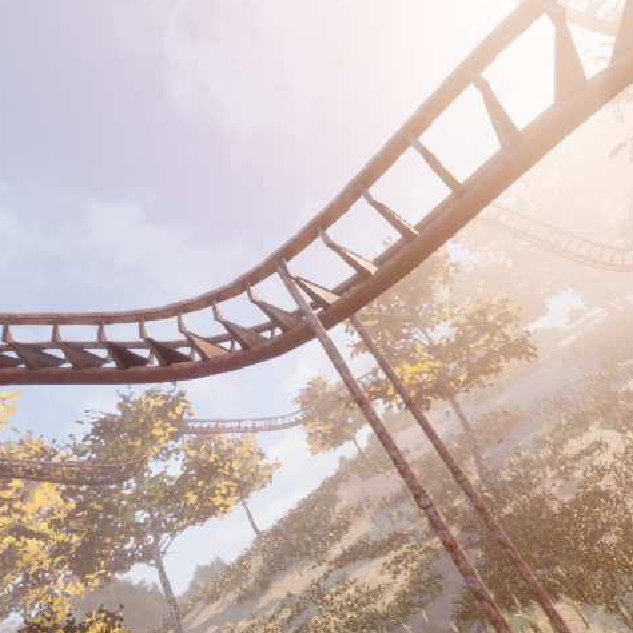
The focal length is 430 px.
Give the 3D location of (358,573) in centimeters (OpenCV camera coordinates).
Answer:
(252, 1582, 2606)

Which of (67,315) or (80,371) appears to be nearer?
(67,315)

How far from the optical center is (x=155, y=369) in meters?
8.15

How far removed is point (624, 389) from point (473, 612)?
2133 cm

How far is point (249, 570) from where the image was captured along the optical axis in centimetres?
3963

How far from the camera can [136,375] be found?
26.7 ft

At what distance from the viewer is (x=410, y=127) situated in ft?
18.8

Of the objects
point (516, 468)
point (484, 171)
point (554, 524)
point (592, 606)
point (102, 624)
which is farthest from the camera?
point (516, 468)

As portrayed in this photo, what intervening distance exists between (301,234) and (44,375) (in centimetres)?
586

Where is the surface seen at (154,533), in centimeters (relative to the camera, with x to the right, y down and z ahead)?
(-1288, 1717, 3273)

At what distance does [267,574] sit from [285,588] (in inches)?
147

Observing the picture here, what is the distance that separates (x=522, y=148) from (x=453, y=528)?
77.2 feet

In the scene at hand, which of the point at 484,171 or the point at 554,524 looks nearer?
the point at 484,171

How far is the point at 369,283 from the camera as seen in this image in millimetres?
6883

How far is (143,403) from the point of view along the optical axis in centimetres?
3771

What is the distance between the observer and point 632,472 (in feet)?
59.2

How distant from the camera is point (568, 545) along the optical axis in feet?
51.8

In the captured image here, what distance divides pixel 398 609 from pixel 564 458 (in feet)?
41.5

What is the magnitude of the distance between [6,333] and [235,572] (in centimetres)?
4449

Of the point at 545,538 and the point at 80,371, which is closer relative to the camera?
the point at 80,371

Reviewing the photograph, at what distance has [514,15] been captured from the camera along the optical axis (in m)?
5.28

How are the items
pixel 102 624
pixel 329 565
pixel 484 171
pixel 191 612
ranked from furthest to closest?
pixel 191 612 > pixel 329 565 > pixel 102 624 > pixel 484 171

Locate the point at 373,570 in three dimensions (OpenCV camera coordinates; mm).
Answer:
(3285, 15037, 25068)
